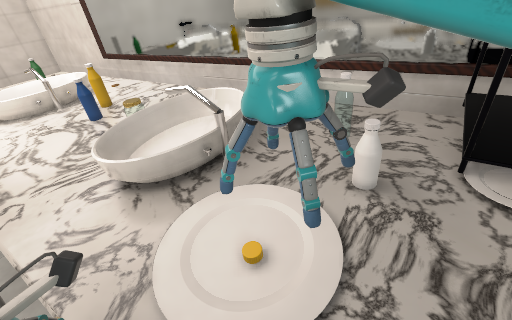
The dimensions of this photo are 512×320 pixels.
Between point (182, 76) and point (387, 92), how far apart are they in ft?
7.199

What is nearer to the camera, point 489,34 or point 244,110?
point 489,34

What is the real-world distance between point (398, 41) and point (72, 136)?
1648 mm

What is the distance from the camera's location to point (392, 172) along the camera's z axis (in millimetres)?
790

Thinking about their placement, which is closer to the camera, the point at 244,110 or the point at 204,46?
the point at 244,110

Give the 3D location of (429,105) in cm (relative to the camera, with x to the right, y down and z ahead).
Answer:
(85.1, -26.7, 127.2)

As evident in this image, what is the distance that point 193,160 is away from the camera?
2.826 feet

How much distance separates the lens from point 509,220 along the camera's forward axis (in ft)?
1.968

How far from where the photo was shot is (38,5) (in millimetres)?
2875

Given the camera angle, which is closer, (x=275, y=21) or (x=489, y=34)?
(x=489, y=34)

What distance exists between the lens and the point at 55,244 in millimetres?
703

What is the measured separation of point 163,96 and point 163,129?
1.920ft

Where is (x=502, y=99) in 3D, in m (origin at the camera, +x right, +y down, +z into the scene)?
(0.913, -0.224, 0.960)

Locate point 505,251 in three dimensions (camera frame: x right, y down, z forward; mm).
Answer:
(519, 190, 539)

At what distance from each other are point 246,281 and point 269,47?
48.6 centimetres

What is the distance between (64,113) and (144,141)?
0.910m

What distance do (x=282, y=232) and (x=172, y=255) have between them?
269 mm

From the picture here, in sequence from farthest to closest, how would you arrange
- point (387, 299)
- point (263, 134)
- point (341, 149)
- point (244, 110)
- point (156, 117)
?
point (156, 117)
point (263, 134)
point (387, 299)
point (341, 149)
point (244, 110)

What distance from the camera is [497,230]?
582mm

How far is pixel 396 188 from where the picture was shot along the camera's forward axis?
28.75 inches

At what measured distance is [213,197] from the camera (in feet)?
2.531

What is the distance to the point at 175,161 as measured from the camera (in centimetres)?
82.3

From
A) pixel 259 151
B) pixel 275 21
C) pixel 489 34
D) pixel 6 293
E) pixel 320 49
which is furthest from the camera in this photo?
pixel 6 293
